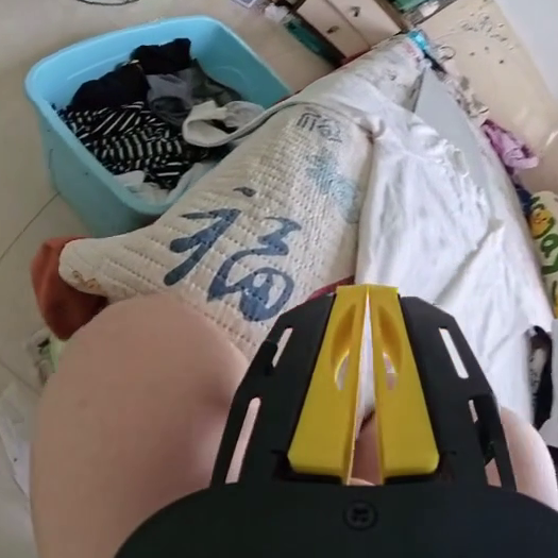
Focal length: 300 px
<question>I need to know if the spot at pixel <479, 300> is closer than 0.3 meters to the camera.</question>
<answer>No</answer>
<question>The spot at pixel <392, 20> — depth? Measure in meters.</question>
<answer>The camera sees the spot at pixel <392, 20> at a depth of 1.290 meters.</answer>
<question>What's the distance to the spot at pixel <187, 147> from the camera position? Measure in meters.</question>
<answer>The distance between the lens and the spot at pixel <187, 147> is 0.596 meters.</answer>
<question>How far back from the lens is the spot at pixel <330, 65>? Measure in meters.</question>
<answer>Relative to the camera, the spot at pixel <330, 65> sits at a depth of 1.638 meters.</answer>
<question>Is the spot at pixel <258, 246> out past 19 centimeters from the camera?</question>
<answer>Yes</answer>
